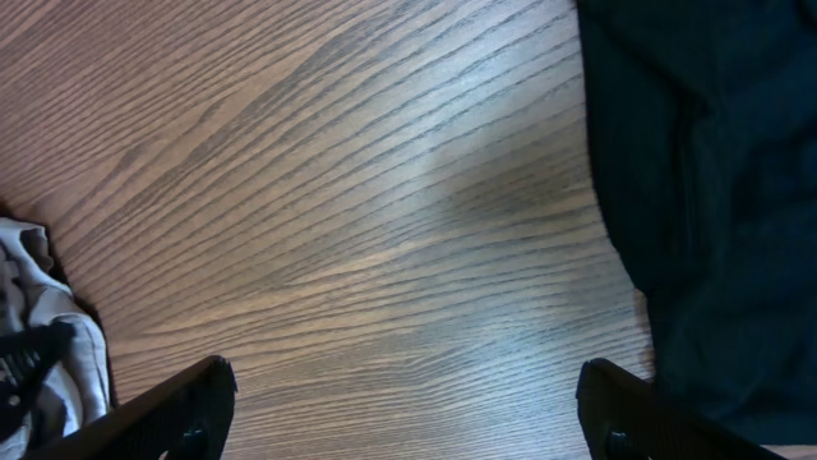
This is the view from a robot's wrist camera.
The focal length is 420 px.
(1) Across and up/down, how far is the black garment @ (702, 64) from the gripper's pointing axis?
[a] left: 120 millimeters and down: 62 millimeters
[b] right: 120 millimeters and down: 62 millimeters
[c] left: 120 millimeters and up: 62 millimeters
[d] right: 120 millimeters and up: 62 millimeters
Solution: d
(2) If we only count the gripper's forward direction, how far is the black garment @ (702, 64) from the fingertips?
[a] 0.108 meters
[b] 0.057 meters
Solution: a
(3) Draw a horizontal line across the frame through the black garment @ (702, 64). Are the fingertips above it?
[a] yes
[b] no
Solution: b
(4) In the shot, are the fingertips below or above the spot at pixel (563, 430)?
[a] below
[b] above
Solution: b
